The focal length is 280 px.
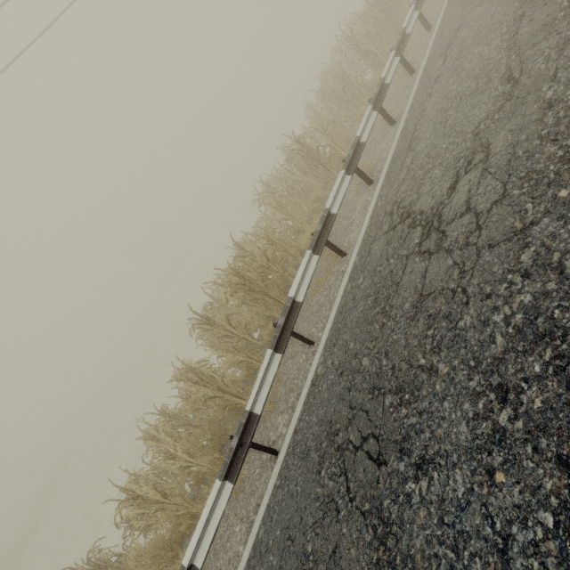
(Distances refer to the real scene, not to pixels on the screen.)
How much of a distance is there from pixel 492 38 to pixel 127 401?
3341 centimetres

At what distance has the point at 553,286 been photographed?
8.06 ft

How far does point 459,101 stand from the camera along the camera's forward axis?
5070mm

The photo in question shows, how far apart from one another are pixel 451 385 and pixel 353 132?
9032 mm

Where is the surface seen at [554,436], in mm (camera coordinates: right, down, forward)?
(1894, 1068, 2004)

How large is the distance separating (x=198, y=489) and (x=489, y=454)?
6381mm

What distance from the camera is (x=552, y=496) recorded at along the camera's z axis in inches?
73.9

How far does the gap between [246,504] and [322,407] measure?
2.33 meters

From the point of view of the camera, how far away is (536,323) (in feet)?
7.96

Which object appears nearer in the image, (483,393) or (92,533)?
(483,393)

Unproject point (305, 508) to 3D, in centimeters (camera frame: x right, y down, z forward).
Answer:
(25, 276, 352)

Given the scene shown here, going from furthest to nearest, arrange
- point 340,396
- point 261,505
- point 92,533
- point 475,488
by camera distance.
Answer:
point 92,533 > point 261,505 > point 340,396 > point 475,488

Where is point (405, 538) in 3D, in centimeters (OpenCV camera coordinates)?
(104, 217, 245)

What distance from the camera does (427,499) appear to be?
245 cm

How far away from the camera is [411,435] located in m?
2.85

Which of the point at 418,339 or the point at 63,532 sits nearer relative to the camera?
the point at 418,339

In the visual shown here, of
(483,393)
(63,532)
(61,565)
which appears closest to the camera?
(483,393)

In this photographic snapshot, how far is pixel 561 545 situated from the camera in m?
1.75

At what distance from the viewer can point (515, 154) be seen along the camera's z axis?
11.4ft

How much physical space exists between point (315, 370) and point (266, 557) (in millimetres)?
2476

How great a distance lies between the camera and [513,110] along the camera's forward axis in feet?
12.6

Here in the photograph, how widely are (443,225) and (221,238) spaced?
28.9 meters
